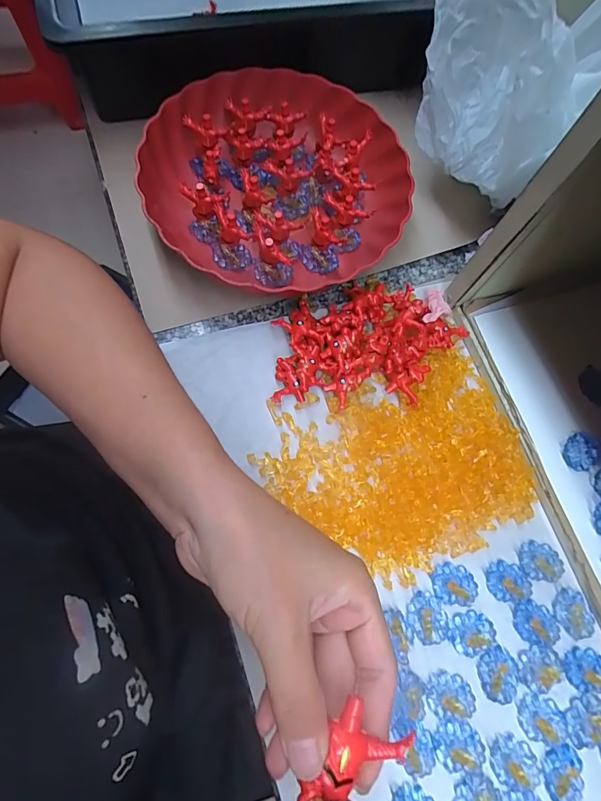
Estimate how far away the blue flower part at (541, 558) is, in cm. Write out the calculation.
Edge pixels: (518, 561), (562, 561)
True size ≈ 3.6 cm
Size in the image = 562 - 518 = 44 px
Focal length ≈ 420 px
Depth = focal length * true size / size in the image = 420 * 3.6 / 44 = 34.4 cm
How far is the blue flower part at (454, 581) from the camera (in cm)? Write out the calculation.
Edge pixels: (432, 585), (477, 585)
True size ≈ 3.6 cm
Size in the image = 477 - 432 = 45 px
Depth = focal length * true size / size in the image = 420 * 3.6 / 45 = 33.6 cm
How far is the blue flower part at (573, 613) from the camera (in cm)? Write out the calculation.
Edge pixels: (561, 586), (587, 637)
True size ≈ 4.6 cm
Size in the image = sqrt((587 - 561)^2 + (637 - 586)^2) = 57 px
Depth = focal length * true size / size in the image = 420 * 4.6 / 57 = 33.9 cm
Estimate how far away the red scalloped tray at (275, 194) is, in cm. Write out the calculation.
Edge pixels: (135, 182), (414, 182)
True size ≈ 26.4 cm
Size in the image = 414 - 135 = 279 px
Depth = focal length * true size / size in the image = 420 * 26.4 / 279 = 39.7 cm
